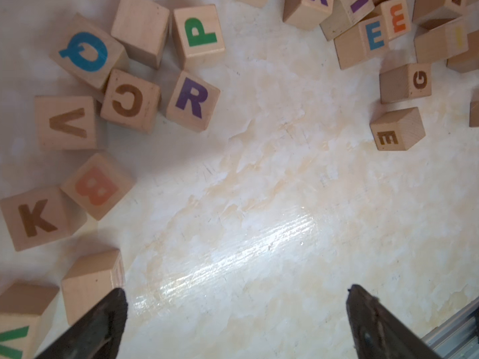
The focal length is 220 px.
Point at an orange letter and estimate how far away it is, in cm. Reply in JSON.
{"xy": [95, 187], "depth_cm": 13.8}
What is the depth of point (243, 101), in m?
0.192
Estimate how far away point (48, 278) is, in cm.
15.9
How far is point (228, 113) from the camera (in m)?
0.189
